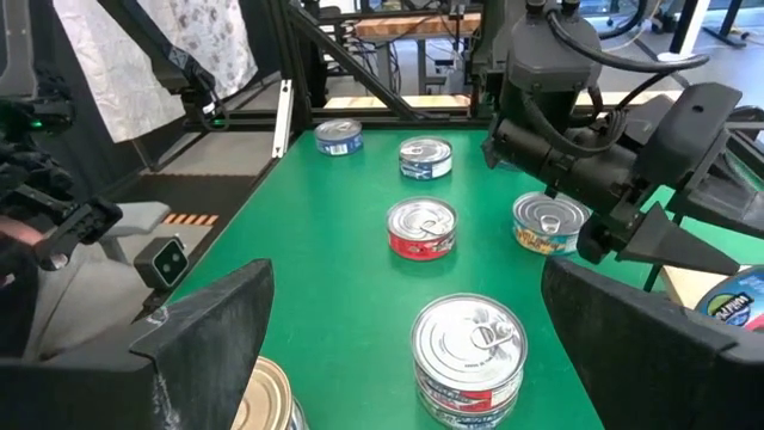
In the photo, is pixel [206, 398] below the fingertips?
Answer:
Yes
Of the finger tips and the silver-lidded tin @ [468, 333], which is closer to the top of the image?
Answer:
The finger tips
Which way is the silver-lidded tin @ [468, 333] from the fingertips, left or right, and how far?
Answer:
6.0 centimeters to the right
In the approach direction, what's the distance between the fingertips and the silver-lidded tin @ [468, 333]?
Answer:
Approx. 15.1 centimeters
